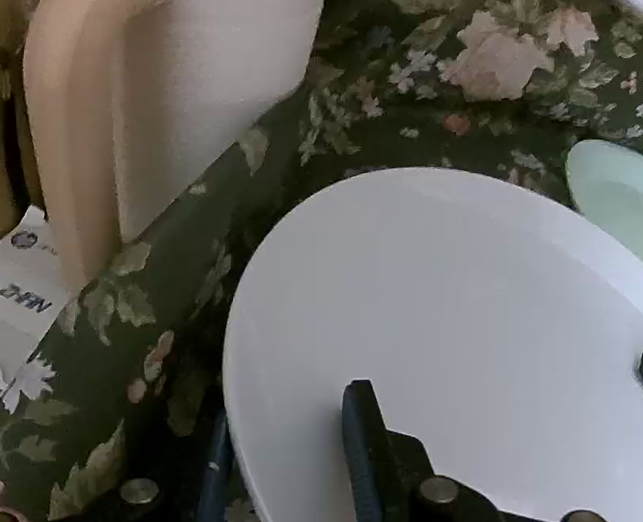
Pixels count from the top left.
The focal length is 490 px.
Q1. Which is the closer of the two, the spot at [236, 400] or the spot at [227, 114]?
A1. spot at [236, 400]

Q2. Measure the straight-line distance from the spot at [516, 446] to the spot at [227, 114]. Report lengths in cm. A rough figure will do.
A2. 13

Q3. Estimate the camera's range to the spot at [565, 87]. Report lengths in cm. A rough figure will do.
A3. 26

Q4. Distance from the spot at [574, 41] to the spot at [236, 400]? Report lengths in cm. A rough figure will do.
A4. 27

